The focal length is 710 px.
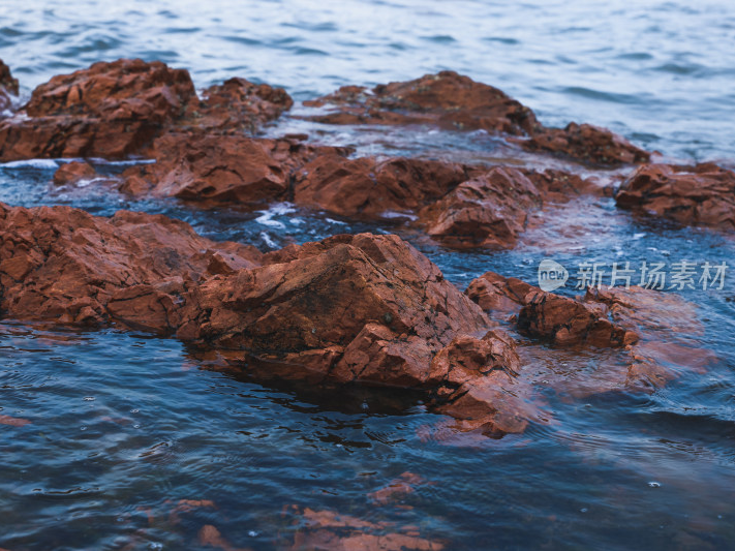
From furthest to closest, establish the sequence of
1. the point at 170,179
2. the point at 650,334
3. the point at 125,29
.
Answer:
the point at 125,29
the point at 170,179
the point at 650,334

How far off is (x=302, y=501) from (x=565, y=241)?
5980 mm

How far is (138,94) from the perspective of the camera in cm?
1273

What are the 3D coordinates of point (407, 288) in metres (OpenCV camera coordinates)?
(0.32, 0.11, 5.64)

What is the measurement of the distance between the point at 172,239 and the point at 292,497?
3920mm

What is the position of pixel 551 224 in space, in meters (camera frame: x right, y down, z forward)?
(2.44, -0.67, 9.52)

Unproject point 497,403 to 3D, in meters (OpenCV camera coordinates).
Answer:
(0.87, 0.86, 4.80)

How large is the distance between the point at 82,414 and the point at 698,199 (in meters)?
8.56

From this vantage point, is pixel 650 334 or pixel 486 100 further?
pixel 486 100

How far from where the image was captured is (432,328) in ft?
18.2

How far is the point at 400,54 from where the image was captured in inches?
907

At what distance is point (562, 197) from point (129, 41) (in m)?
16.1

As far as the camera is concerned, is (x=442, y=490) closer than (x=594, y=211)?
Yes

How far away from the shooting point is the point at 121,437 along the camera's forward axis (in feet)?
14.4

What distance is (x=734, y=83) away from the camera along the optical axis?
21.4 metres

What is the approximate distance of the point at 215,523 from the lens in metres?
3.76

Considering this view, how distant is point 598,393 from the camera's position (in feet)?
17.0

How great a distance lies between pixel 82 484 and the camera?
3.95m

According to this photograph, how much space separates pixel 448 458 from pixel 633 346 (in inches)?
89.8

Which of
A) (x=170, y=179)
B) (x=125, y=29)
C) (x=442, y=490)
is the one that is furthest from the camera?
(x=125, y=29)

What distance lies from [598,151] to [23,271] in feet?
32.1

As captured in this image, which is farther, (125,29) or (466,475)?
(125,29)

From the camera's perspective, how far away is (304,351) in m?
5.41
